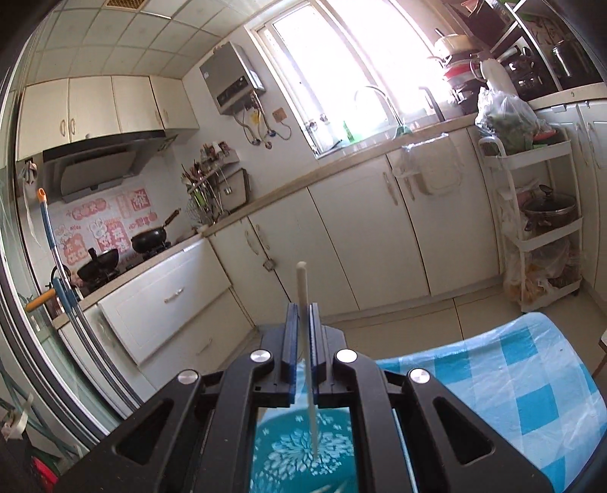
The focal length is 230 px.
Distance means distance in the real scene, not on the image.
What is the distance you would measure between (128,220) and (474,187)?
2.08m

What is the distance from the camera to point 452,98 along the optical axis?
37.51 inches

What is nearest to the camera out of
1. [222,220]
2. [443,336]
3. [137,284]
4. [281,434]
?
[281,434]

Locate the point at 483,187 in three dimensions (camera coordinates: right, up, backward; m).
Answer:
(0.715, 0.265, -0.695)

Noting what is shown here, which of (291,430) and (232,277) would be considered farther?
(232,277)

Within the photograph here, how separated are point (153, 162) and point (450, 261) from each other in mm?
2235

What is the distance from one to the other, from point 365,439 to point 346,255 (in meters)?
1.03

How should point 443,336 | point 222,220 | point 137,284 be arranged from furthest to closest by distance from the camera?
point 222,220
point 137,284
point 443,336

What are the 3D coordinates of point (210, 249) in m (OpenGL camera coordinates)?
(-0.555, 0.026, -1.320)

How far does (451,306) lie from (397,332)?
0.29 meters

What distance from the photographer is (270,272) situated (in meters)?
1.25

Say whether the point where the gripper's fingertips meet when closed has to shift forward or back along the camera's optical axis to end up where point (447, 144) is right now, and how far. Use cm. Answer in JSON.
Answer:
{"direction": "forward", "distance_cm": 47.0}

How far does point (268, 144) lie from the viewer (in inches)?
59.49

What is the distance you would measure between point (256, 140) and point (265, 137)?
0.263 ft

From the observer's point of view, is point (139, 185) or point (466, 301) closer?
point (466, 301)

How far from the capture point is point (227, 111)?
4.542 feet

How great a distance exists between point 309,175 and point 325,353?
0.96 meters

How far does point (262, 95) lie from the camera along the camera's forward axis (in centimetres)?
136.5

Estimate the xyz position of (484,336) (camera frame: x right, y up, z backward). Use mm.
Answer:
(278, -127, -261)

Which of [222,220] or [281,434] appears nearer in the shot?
[281,434]

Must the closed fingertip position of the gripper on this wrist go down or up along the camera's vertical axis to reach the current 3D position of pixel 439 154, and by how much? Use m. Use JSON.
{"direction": "up", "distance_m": 0.365}

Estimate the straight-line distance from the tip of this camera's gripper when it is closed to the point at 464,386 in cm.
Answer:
27.0

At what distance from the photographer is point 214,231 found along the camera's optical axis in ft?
4.22

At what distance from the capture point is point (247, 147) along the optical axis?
1.57 meters

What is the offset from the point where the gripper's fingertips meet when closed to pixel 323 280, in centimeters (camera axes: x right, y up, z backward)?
(9.6, -9.5, -102.9)

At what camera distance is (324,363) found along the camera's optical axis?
75mm

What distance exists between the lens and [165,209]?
1673 mm
